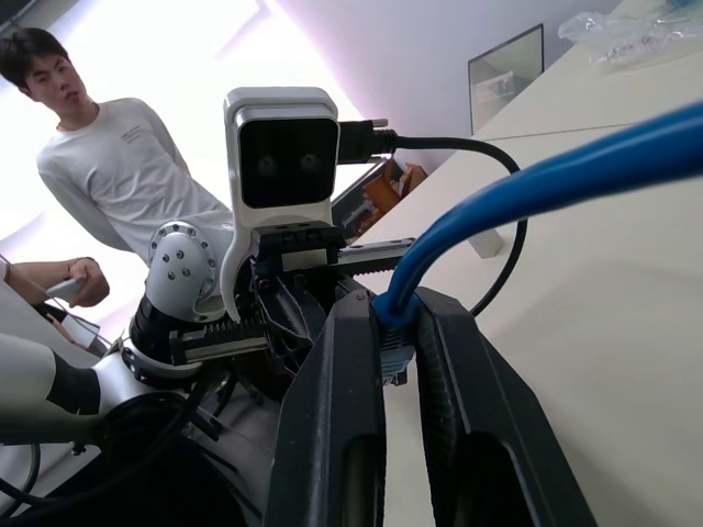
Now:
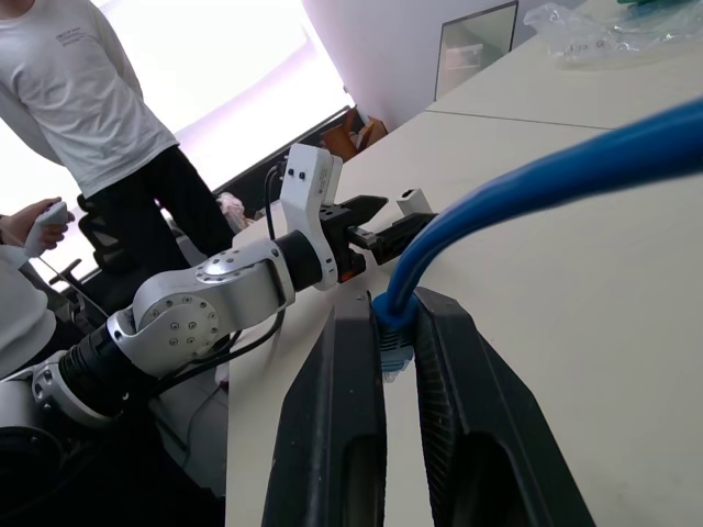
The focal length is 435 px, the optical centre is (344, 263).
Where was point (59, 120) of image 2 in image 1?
[128, 209]
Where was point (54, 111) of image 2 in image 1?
[123, 202]
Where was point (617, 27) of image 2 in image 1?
[661, 21]
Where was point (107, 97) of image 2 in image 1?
[168, 181]
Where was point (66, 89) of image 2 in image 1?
[134, 181]
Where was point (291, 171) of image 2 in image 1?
moved
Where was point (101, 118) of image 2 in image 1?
[166, 200]
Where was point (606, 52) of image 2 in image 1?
[655, 45]
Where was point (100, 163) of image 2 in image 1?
hidden
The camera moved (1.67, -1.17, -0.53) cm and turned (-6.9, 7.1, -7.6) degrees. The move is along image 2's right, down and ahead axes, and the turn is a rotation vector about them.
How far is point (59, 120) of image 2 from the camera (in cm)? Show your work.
Same point in image 1: (128, 209)
Lens distortion: small
Corrected for the turn = (128, 209) rotated by (6.9, -7.1, 7.6) degrees = (63, 114)
Parallax in y = 114 − 120 = -6 px, too small to triangulate
Estimated depth ≈ 107.3 cm
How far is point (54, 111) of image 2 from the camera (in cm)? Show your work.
Same point in image 1: (123, 202)
Lens distortion: small
Corrected for the turn = (123, 202) rotated by (6.9, -7.1, 7.6) degrees = (57, 105)
Parallax in y = 105 − 111 = -6 px, too small to triangulate
Estimated depth ≈ 106.2 cm
